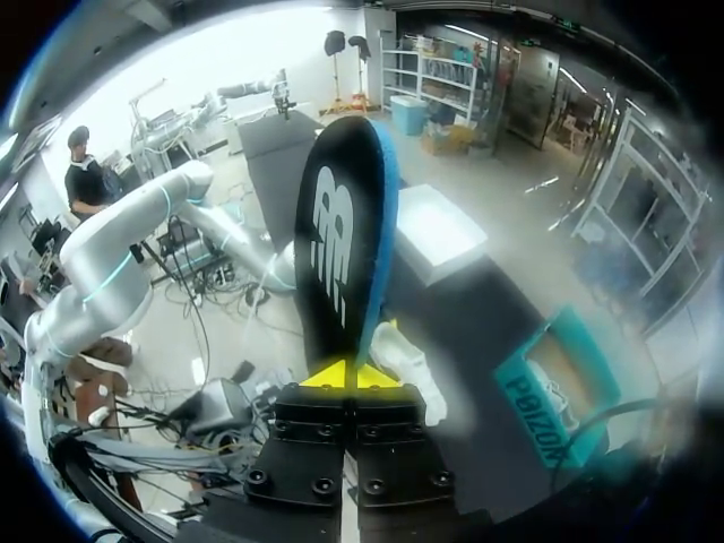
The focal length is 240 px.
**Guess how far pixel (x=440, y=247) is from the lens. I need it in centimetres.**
Around 71.1 centimetres.

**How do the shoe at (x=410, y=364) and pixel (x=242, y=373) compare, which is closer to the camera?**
The shoe at (x=410, y=364).

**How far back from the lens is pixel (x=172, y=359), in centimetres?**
Close to 133.6 centimetres.

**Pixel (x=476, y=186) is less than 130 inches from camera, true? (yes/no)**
Yes.

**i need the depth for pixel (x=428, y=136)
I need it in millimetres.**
That's 2820 millimetres.

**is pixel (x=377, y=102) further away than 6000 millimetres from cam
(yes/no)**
No.

